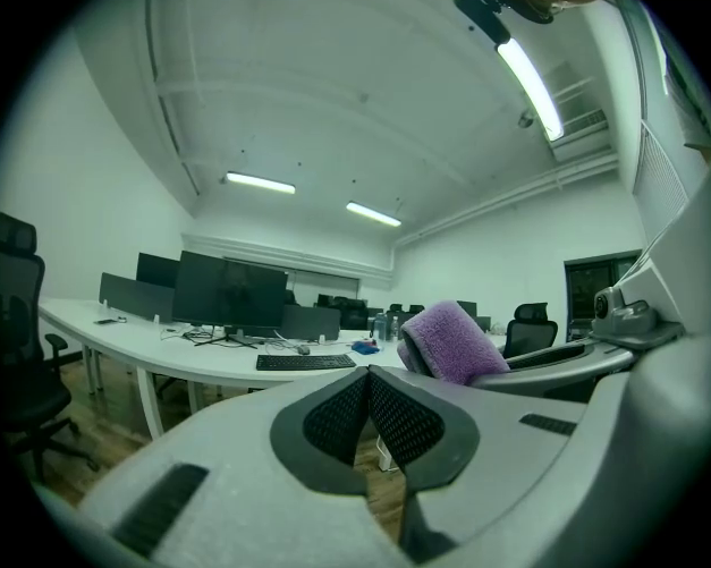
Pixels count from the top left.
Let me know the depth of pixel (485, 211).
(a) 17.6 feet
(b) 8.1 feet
b
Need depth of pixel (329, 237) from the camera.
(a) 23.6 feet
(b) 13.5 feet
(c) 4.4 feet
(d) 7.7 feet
b
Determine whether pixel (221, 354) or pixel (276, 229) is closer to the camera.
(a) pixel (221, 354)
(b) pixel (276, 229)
a
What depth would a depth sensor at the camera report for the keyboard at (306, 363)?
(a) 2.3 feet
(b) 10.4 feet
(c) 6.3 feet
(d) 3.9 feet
a
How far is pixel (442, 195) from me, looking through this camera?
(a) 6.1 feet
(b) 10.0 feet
b
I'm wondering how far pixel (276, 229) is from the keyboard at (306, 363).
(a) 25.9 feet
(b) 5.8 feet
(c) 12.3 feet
c
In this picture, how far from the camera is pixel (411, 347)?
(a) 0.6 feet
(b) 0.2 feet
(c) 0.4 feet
c
